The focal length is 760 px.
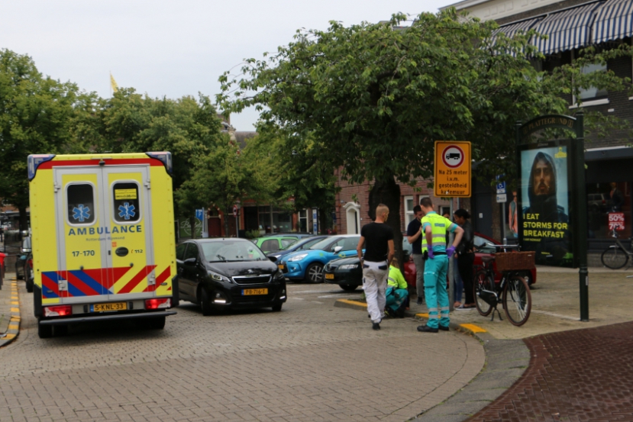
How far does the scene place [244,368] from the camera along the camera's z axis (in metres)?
8.42

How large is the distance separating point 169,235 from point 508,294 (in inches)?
199

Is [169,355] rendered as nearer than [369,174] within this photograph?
Yes

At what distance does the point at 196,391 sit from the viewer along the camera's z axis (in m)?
7.26

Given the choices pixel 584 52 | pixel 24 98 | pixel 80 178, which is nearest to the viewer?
pixel 80 178

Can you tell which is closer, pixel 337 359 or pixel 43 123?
pixel 337 359

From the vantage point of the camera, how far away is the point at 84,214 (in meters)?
11.1

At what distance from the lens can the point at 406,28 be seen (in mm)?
13618

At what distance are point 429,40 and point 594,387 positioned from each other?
8145 millimetres

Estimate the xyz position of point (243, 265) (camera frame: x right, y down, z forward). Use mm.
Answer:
(-1385, 1035, 14538)

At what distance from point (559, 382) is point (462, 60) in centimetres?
867

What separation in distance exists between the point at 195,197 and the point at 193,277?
34.4 metres

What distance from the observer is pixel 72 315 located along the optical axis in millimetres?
11036

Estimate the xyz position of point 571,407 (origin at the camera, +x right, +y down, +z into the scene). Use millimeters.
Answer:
(2059, 1586, 6229)

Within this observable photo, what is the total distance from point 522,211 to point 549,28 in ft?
43.5

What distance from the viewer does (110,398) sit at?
7.04m

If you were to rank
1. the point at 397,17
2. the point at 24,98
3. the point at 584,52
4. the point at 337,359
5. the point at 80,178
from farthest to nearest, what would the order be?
the point at 24,98, the point at 584,52, the point at 397,17, the point at 80,178, the point at 337,359

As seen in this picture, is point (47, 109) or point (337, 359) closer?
point (337, 359)

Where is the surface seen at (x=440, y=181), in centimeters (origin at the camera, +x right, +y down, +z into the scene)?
(196, -47, 1209)

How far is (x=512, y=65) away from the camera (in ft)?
49.5

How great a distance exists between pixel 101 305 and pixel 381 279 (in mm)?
4128

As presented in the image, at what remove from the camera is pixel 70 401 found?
276 inches

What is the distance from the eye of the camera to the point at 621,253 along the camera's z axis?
69.1ft
